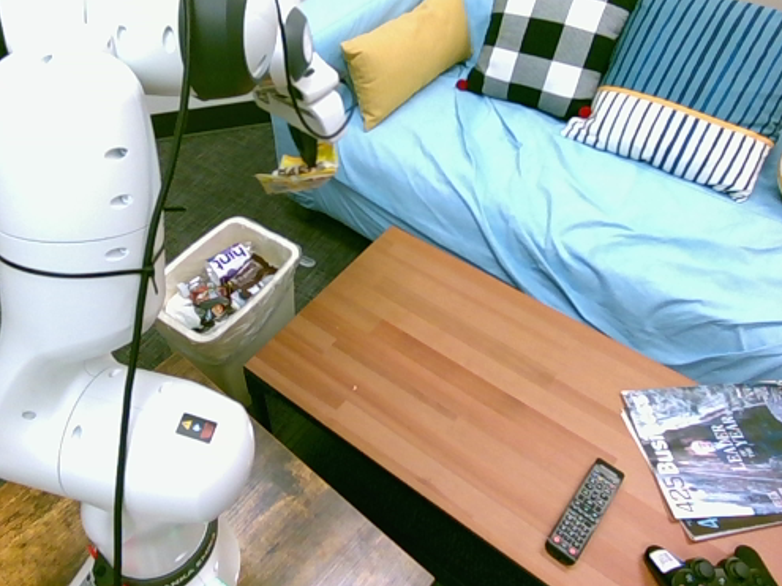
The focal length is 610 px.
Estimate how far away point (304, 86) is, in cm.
89.0
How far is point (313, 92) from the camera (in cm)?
88.8
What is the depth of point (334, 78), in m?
0.902
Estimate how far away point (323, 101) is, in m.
0.907
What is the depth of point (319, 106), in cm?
90.4
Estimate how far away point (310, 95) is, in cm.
88.6
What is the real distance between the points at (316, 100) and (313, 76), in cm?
3.5
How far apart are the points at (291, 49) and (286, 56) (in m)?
0.010
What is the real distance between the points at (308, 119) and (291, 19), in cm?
18.8
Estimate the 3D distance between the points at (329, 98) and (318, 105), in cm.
2.1
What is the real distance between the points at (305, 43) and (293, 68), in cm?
3.7
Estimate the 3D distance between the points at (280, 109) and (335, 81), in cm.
13.6
